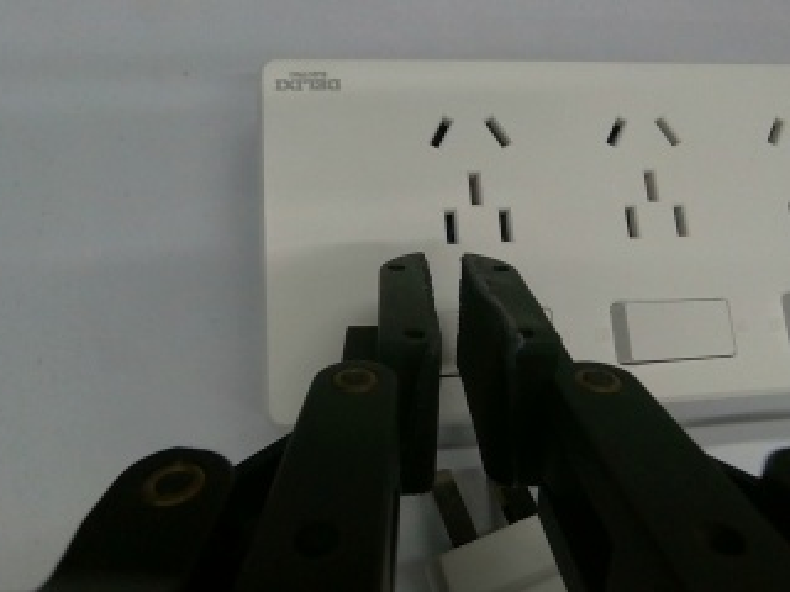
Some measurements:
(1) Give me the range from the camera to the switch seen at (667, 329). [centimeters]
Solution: Roughly 12.0 centimeters
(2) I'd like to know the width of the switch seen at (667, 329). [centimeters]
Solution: Roughly 1.3 centimeters
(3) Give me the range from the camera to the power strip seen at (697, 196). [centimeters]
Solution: Roughly 12.9 centimeters
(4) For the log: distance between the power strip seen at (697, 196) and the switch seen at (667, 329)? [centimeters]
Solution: Roughly 3.5 centimeters
